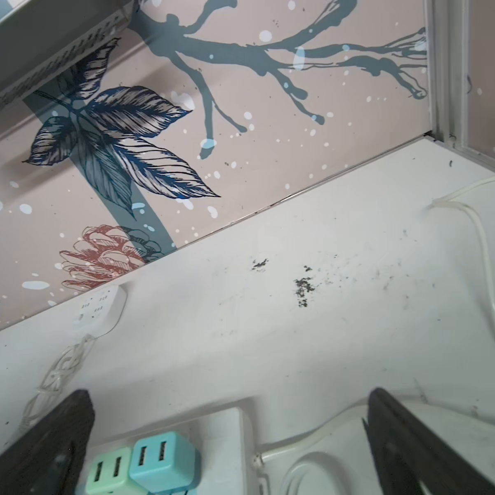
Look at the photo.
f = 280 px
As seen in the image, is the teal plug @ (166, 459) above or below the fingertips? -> below
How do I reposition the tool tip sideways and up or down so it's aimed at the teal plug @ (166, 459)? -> left 4.6cm / down 14.3cm
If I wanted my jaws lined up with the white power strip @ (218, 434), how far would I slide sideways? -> left 0.8cm
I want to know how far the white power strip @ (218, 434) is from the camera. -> 25.1cm
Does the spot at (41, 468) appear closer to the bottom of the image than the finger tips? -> yes
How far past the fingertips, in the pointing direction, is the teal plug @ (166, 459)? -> 5.7cm
